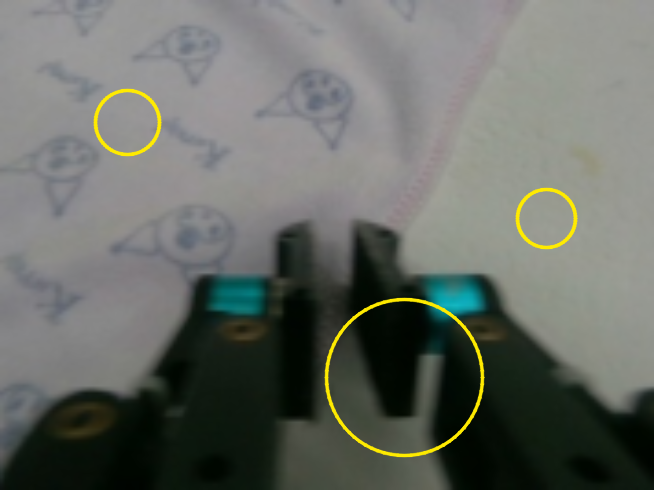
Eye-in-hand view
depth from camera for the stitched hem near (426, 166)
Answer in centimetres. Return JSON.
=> {"value_cm": 13.3}
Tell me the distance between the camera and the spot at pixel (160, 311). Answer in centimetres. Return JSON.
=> {"value_cm": 11.1}
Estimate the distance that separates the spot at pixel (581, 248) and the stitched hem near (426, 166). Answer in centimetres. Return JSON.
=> {"value_cm": 4.5}
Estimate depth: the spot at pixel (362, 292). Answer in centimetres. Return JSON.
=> {"value_cm": 8.9}
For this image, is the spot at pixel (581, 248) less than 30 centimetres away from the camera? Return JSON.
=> {"value": true}
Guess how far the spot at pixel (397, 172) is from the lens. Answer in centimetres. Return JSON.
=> {"value_cm": 13.1}
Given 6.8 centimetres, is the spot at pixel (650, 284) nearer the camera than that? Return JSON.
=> {"value": false}
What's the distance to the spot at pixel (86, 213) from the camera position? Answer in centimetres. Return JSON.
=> {"value_cm": 12.4}
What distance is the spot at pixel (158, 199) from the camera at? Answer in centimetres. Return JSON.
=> {"value_cm": 12.7}
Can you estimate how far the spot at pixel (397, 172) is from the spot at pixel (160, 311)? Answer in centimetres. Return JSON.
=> {"value_cm": 7.7}
